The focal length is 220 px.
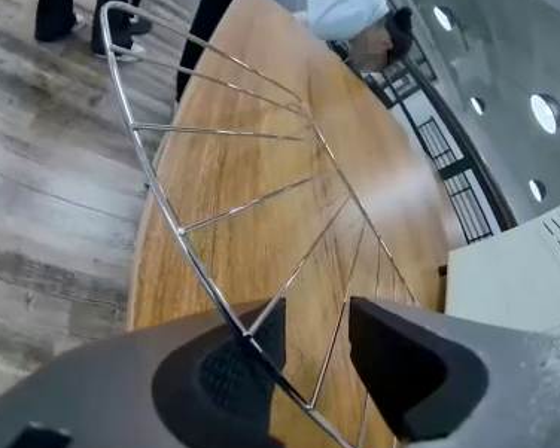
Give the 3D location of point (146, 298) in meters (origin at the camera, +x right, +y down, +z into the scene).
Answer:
(-0.061, 0.035, 0.098)

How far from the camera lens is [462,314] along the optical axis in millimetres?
221

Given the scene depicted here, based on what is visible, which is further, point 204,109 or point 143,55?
point 143,55

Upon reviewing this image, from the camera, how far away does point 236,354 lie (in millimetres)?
80

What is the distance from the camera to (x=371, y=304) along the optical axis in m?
0.098

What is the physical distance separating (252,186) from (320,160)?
10.0 centimetres

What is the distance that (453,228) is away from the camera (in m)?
0.590

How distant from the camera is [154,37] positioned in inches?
40.68

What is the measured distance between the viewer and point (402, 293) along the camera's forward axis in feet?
0.787

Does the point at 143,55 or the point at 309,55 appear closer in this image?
the point at 309,55

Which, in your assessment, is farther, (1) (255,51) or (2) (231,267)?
(1) (255,51)

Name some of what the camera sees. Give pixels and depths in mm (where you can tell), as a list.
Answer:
- wooden table (404, 212): 338 mm
- wire rack (239, 209)

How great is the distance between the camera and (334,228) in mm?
201

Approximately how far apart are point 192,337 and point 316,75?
36.9 centimetres

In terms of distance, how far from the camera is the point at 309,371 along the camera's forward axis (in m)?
0.134

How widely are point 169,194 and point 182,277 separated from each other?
0.044 metres

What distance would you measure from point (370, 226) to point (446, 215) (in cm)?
53.3

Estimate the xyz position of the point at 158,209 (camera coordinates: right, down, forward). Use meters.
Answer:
(-0.063, -0.006, 0.114)
